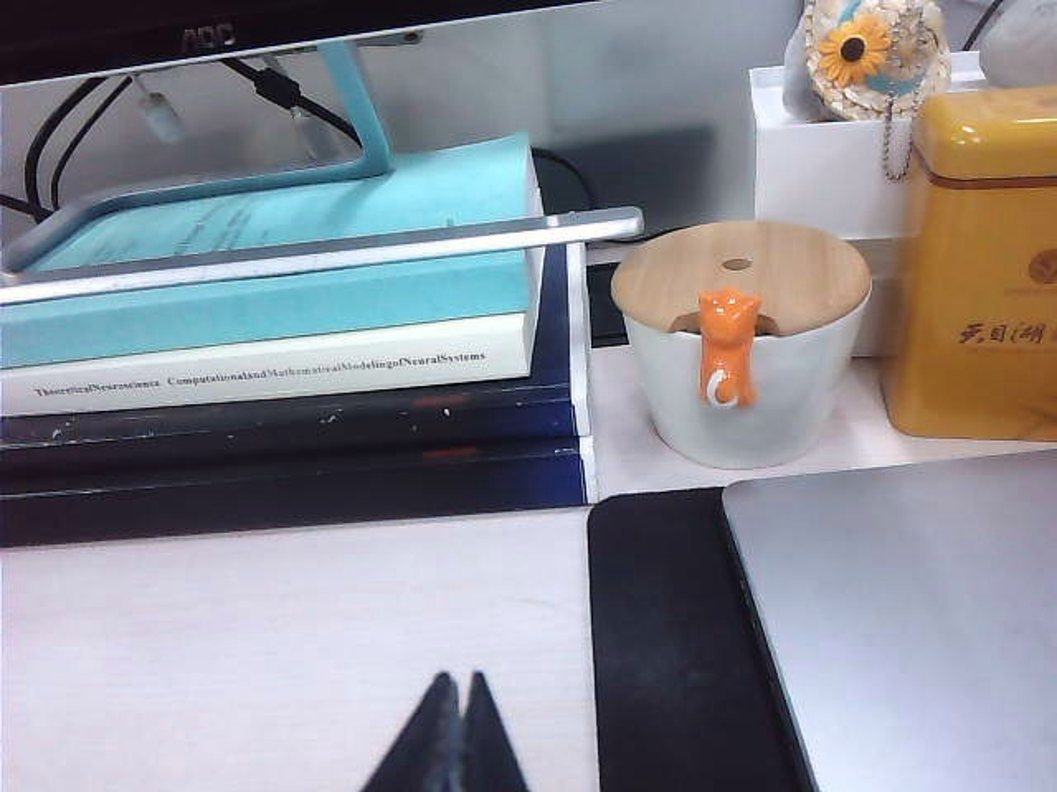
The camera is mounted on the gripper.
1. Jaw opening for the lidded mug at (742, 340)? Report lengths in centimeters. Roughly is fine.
About 9 cm
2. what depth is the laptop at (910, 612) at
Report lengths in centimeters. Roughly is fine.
About 24 cm
